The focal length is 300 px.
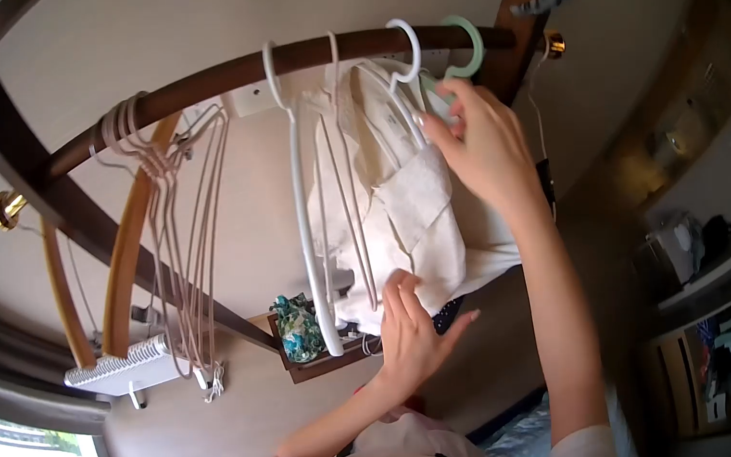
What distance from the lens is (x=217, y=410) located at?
116.5cm

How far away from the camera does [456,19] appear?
0.844 ft

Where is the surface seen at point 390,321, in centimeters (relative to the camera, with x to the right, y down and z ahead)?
(3.0, 11.0, 33.9)

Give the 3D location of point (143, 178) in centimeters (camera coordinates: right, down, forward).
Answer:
(-23.5, -5.5, 24.8)

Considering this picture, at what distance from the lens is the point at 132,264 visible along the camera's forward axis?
8.42 inches

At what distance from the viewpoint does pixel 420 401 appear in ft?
4.15

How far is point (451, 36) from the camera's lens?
25.4cm

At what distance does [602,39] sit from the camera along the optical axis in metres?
1.52

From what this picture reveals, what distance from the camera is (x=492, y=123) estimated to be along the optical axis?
8.12 inches

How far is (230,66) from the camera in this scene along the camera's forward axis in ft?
0.64

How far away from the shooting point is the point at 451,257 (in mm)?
323
